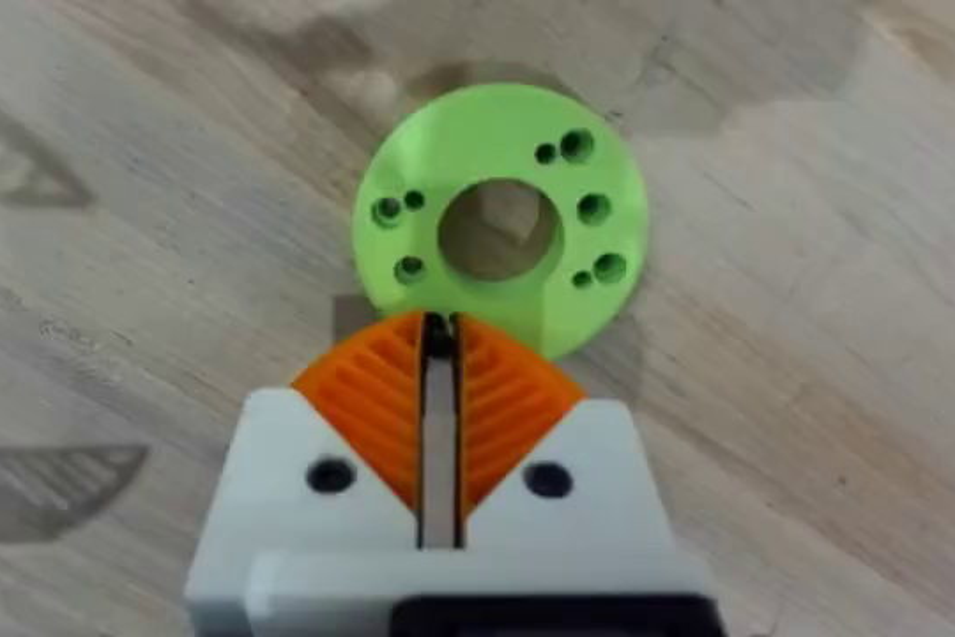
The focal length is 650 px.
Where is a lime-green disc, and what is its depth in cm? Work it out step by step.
Position in the image: (501, 131)
Edge pixels: (367, 174), (646, 250)
Span in the image = √((646 − 367)² + (250 − 174)²) = 289 px
True span ≈ 8.8 cm
Depth = focal length × true span / span in the image = 650 × 8.8 / 289 = 19.8 cm
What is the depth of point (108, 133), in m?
0.205
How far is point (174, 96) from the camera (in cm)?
20.1
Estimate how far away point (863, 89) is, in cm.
19.8
